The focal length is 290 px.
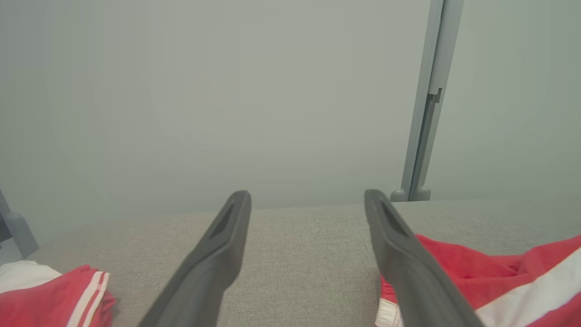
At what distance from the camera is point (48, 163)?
0.659m

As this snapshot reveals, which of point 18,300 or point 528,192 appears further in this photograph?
point 528,192

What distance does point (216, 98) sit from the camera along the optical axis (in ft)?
2.095

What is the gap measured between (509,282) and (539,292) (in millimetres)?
22

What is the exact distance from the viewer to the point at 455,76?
2.144 ft

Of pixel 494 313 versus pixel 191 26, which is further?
pixel 191 26

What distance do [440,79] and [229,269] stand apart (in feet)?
2.377

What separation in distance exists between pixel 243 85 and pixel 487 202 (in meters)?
0.519

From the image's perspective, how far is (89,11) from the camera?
558 mm

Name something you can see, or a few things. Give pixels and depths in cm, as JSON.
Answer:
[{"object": "garment", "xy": [546, 300], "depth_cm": 18.9}]

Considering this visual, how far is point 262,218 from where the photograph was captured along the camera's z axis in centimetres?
42.1

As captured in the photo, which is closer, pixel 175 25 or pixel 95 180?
pixel 175 25

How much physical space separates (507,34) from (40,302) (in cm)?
89.0

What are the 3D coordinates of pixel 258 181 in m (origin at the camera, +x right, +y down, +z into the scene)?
(-0.076, 0.047, 0.717)

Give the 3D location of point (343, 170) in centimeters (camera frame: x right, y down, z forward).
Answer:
(13.6, 1.8, 72.0)

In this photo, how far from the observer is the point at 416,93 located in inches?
26.07

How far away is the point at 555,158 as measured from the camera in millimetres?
736

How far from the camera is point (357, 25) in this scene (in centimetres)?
60.1
